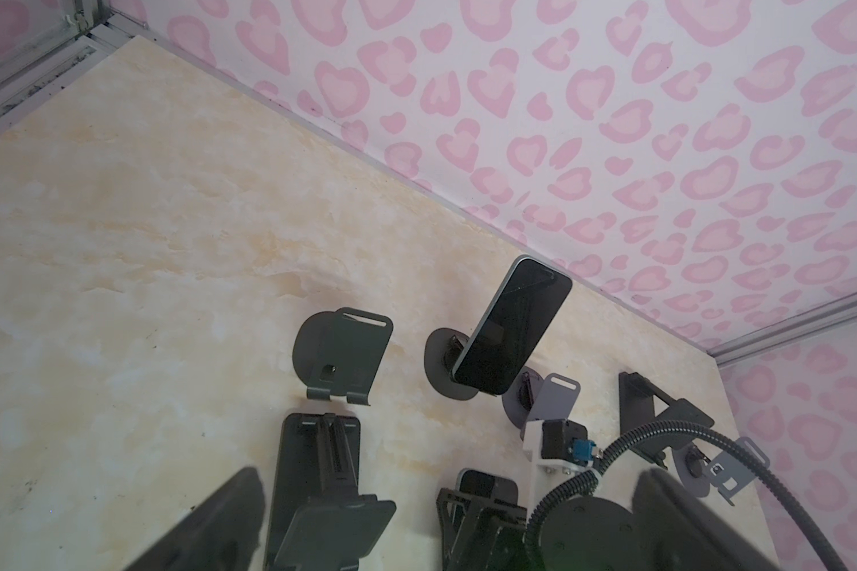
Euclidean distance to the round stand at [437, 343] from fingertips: 37.8 cm
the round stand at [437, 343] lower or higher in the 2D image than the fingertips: higher
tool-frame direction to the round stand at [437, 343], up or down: down
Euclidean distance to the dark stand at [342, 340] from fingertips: 26.5 cm
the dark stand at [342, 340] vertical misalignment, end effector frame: down by 11.8 cm
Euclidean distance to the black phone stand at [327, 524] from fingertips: 21.3 cm
